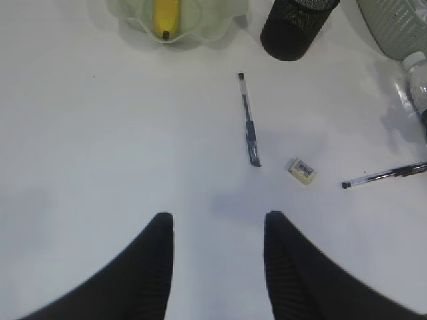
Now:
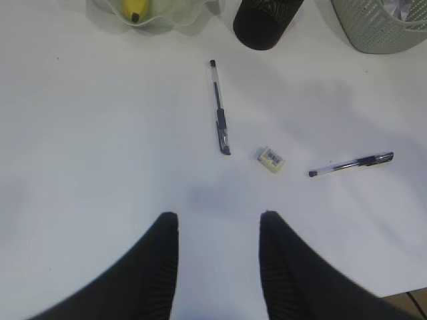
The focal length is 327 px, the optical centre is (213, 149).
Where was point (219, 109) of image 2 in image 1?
[248, 121]
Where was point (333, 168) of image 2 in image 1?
[367, 179]
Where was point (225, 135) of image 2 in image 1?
[254, 146]
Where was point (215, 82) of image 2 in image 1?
[243, 94]
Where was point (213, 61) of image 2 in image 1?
[241, 74]
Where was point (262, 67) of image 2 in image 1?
[290, 77]
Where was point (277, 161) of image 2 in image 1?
[309, 172]
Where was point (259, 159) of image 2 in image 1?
[289, 170]
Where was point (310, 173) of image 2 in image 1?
[343, 184]
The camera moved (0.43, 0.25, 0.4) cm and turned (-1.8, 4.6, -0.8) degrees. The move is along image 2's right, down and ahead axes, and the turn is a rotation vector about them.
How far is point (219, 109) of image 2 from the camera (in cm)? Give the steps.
Match in image 1: (248, 121)
Lens distortion: small
With the camera's turn undone = (248, 121) rotated by (1.8, -4.6, 0.8) degrees = (222, 111)
Disparity in x = 222 - 219 = 3 px, too small to triangulate
Depth ~ 45.5 cm
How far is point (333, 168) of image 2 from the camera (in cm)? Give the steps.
Match in image 1: (367, 179)
Lens distortion: small
With the camera's turn undone = (367, 179) rotated by (1.8, -4.6, 0.8) degrees = (335, 170)
Disparity in x = 335 - 333 = 2 px, too small to triangulate
Depth ~ 47.4 cm
